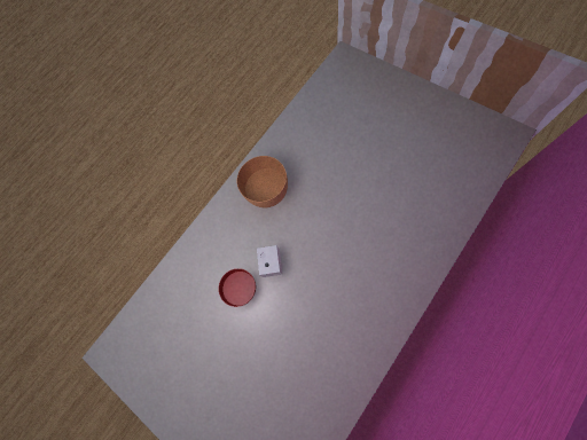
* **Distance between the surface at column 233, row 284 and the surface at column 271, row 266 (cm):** 14
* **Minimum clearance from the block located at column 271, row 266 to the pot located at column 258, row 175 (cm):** 14
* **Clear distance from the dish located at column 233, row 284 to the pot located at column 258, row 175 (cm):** 21
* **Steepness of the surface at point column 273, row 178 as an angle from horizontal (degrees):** 0
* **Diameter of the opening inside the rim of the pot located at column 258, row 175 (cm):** 16
